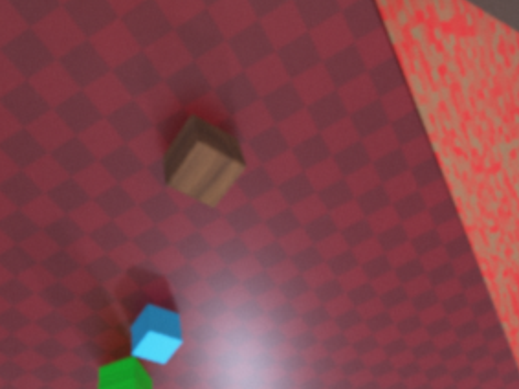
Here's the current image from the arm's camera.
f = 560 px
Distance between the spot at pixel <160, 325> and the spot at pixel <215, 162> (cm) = 12.8
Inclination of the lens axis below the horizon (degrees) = 54
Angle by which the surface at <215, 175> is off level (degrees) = 0
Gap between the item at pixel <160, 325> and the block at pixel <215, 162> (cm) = 9.9
